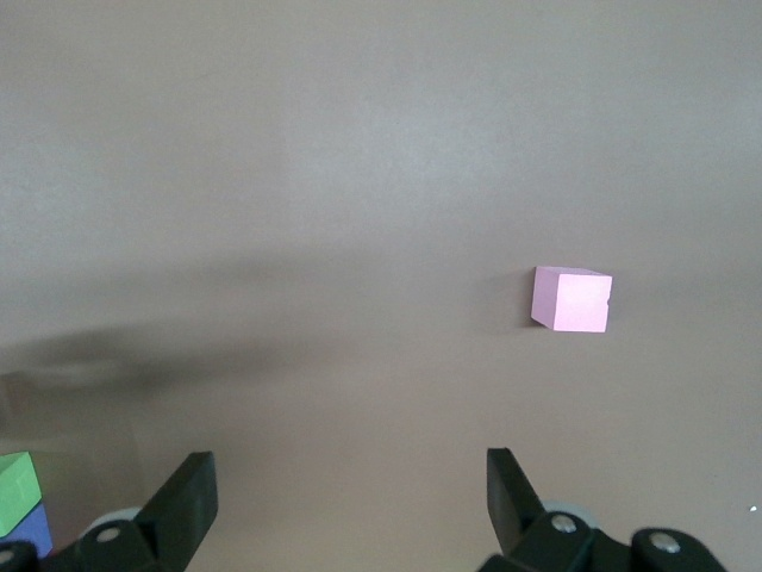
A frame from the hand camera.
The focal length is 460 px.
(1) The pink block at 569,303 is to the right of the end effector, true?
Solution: Yes.
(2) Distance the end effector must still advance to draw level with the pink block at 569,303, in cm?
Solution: 32.6 centimetres.
